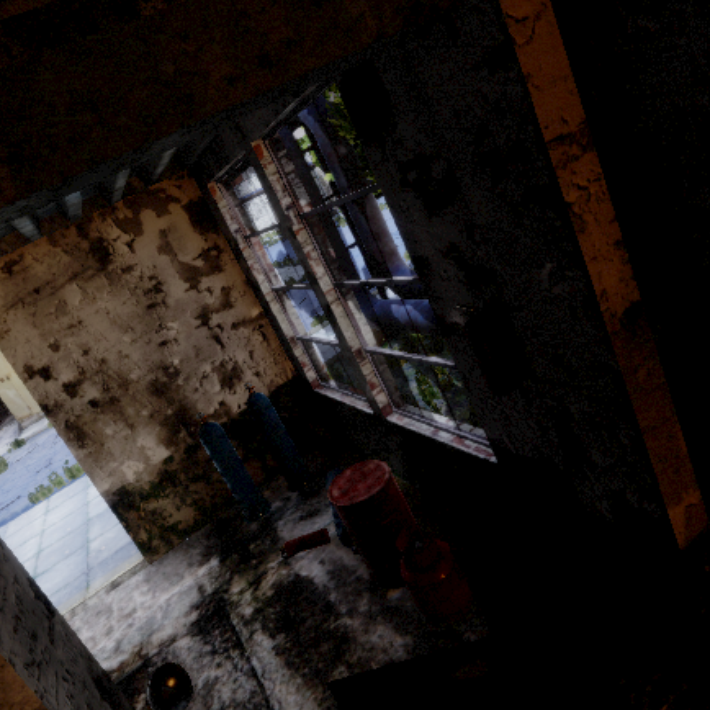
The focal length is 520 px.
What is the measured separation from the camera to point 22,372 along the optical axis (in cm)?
615

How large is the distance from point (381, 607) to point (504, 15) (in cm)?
458

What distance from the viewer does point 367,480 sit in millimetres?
4901

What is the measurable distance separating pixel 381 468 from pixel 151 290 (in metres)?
3.99

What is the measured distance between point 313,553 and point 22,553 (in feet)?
23.8

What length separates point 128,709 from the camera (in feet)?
6.81

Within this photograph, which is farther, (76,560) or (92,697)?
(76,560)

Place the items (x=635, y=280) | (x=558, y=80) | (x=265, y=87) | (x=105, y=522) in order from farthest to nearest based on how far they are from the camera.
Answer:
(x=105, y=522) → (x=635, y=280) → (x=558, y=80) → (x=265, y=87)

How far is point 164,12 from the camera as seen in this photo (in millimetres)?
1477

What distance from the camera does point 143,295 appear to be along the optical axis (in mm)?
6746

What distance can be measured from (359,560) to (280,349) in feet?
11.0

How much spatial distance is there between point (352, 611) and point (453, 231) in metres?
3.63

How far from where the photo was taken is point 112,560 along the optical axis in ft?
26.0

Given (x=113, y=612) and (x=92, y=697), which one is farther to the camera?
(x=113, y=612)

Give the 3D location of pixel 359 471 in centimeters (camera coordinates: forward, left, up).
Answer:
(508, -2, -113)

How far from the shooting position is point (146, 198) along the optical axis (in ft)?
21.8

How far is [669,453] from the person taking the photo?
2687mm

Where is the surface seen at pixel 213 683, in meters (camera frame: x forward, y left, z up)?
(4.81, 1.34, -3.07)

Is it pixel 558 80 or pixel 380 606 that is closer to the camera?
pixel 558 80

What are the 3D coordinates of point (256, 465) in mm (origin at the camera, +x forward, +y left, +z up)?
(7742, 1506, -1656)

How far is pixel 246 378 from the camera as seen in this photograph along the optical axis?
24.7 ft

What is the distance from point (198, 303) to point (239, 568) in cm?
350

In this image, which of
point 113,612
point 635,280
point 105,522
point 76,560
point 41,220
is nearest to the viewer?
point 635,280
